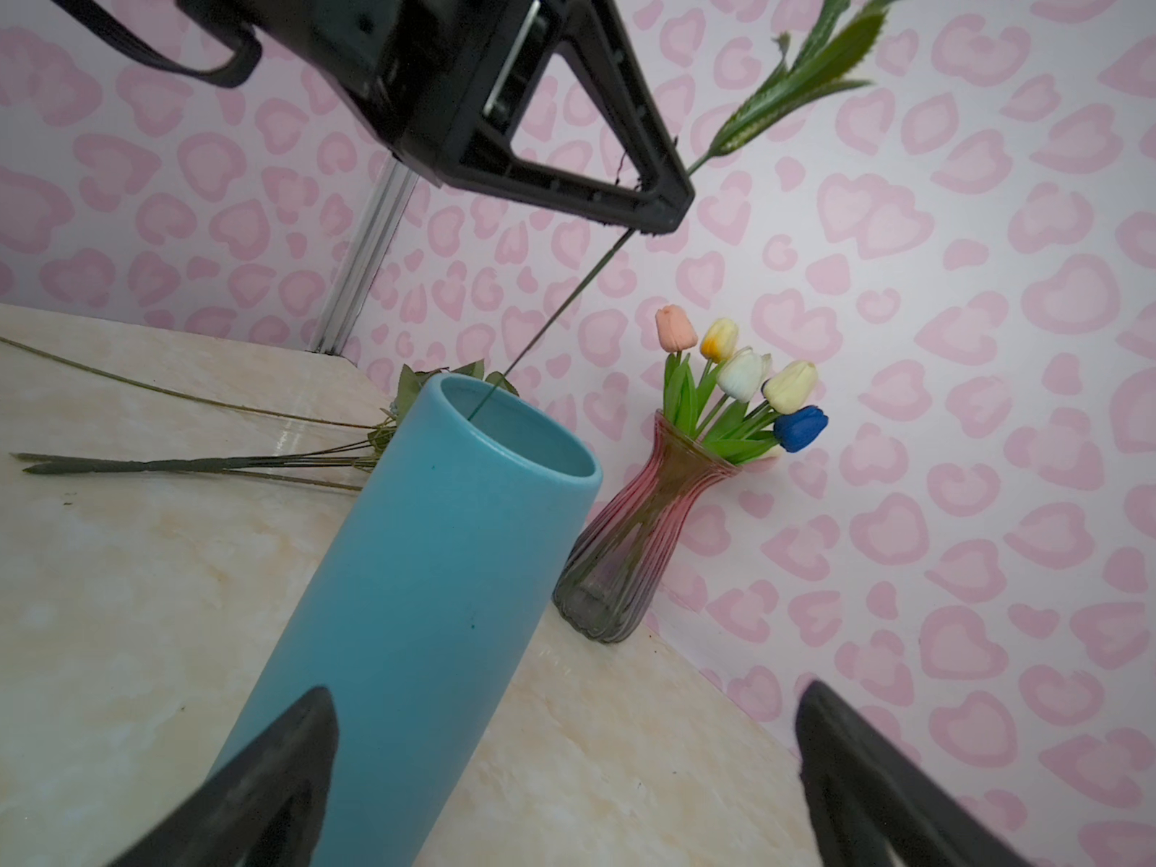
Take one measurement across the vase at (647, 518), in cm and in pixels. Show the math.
Real size: about 21.2 cm
Opposite edges: (576, 627), (697, 442)
Size in pixels = sqrt((697 - 576)^2 + (627 - 442)^2) = 221 px
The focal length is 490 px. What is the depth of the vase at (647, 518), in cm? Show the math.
Distance = focal length * real size / size in pixels = 490 * 21.2 / 221 = 47.0 cm
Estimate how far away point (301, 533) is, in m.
0.393
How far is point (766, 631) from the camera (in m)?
0.563
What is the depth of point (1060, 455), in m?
0.463
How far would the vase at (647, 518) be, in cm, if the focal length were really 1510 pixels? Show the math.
Distance = focal length * real size / size in pixels = 1510 * 21.2 / 221 = 144.9 cm
